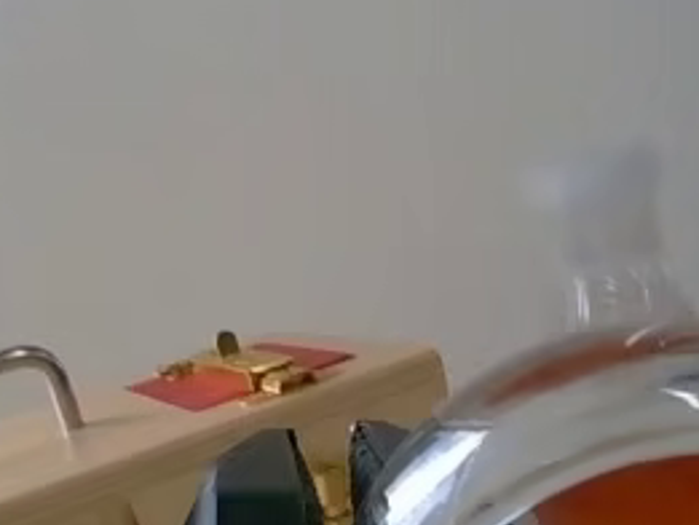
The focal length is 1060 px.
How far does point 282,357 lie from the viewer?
1.141 feet

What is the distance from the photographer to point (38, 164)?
634 mm

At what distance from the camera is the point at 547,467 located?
0.079 m

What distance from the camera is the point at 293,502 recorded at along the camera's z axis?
0.075 meters

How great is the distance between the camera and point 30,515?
0.263m

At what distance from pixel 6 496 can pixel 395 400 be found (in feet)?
0.394

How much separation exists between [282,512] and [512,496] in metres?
0.017

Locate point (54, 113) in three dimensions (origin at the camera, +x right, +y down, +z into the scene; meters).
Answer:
(-0.180, -0.090, 0.641)

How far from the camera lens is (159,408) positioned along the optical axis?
328 mm

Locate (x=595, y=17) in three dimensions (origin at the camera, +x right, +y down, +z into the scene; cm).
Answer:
(18.9, -18.9, 88.2)

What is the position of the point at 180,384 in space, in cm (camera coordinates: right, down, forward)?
(-5.8, 4.2, 35.9)

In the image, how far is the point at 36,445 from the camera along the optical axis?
1.026 feet

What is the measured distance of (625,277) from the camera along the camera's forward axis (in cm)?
43.2

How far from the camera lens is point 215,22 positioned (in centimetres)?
70.3
